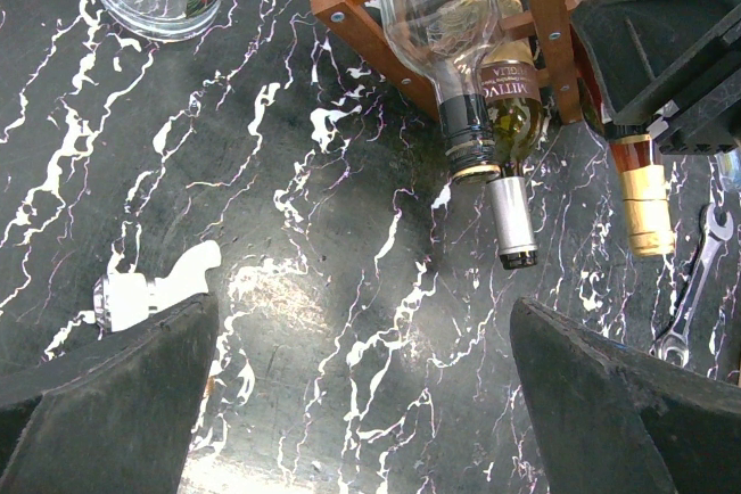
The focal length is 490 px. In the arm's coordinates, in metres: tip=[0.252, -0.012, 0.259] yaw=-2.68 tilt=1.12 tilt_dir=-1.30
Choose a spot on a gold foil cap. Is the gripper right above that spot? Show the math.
Gold foil cap: pixel (642, 181)
Spot straight below the gripper: (246, 332)
Gap right in the image ≈ 0.245 m
Gap up in the image ≈ 0.104 m
Image right, in the arm's axes = (cos(yaw), sin(yaw)) = (cos(-2.68), sin(-2.68)) = (-0.895, -0.445)
Image up, in the arm's axes = (-sin(yaw), cos(yaw)) = (0.445, -0.895)
Move = gap right · image right + gap up · image up = 0.245 · (-0.895, -0.445) + 0.104 · (0.445, -0.895) = (-0.173, -0.202) m
New position = tip + move = (0.252, -0.012) + (-0.173, -0.202) = (0.079, -0.214) m
Length of the move = √((-0.173)² + (-0.202)²) = 0.266 m
Lined up (within 0.02 m)? 0.266 ≥ 0.02, so no
